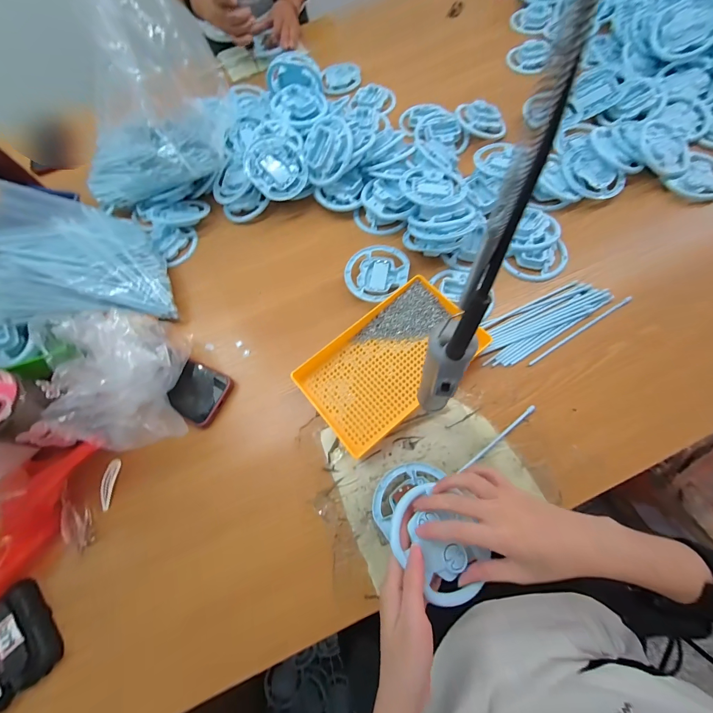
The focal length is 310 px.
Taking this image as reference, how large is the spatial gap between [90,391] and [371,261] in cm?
43.1

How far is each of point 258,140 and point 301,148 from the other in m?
0.07

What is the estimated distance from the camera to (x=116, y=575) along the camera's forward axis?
0.41m

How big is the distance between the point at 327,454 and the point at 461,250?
0.38 metres

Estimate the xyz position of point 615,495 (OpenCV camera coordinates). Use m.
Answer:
(0.802, 0.430, 0.971)

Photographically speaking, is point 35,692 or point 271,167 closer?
point 35,692

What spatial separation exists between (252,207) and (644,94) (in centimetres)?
73.8

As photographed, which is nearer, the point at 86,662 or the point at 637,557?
the point at 637,557

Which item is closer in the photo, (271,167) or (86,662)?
(86,662)

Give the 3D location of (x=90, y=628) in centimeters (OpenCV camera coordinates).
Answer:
(-33.1, 33.9, 39.1)

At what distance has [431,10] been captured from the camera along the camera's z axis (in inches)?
31.39

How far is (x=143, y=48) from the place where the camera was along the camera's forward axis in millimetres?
456

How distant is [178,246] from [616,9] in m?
1.03

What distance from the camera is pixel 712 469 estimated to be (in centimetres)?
78.5

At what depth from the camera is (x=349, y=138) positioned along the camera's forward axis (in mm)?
514

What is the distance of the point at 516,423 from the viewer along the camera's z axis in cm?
42.0

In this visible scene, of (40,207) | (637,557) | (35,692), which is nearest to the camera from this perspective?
(637,557)

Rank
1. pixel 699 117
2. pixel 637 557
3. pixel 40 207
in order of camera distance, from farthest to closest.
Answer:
pixel 699 117 → pixel 40 207 → pixel 637 557

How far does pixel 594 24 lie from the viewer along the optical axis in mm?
659

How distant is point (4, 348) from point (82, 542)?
0.972 ft

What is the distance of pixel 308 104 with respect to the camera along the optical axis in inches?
22.75

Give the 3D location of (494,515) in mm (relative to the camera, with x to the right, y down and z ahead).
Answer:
(128, 148, 291)

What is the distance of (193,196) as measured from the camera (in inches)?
24.10
